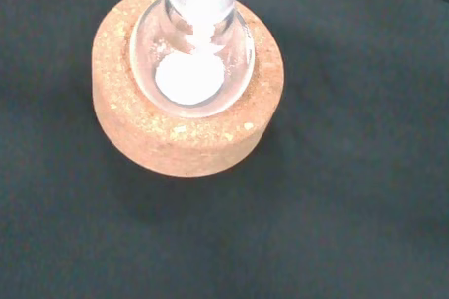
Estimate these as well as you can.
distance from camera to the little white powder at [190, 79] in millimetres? The estimated depth of the little white powder at [190, 79] from the camera is 237 mm.
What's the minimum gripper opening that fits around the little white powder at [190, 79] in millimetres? To fit around the little white powder at [190, 79], the fingers should spread 28 mm.
